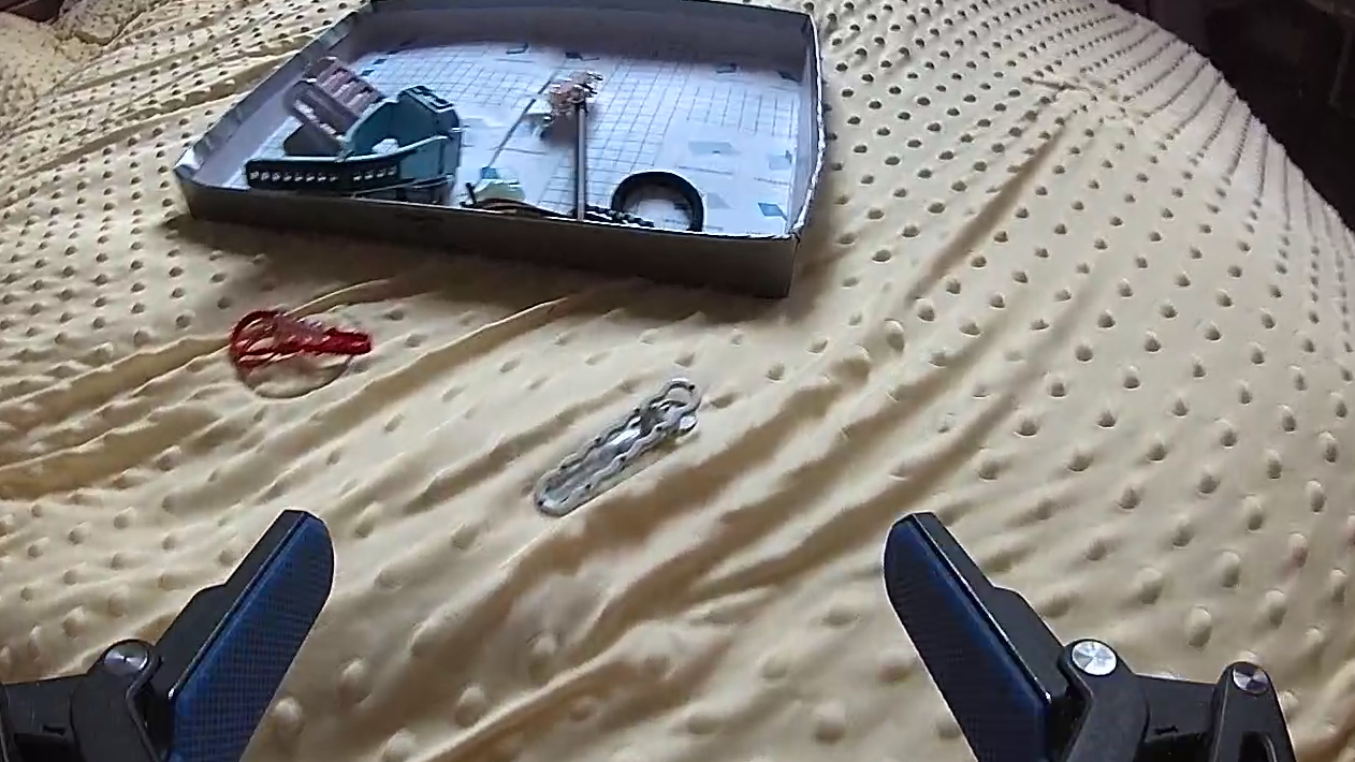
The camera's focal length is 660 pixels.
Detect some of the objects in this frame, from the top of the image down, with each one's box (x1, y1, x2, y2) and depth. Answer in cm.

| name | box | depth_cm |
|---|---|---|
| black round ring | [610, 171, 705, 233] | 30.6 |
| red hair clip | [229, 309, 373, 373] | 25.0 |

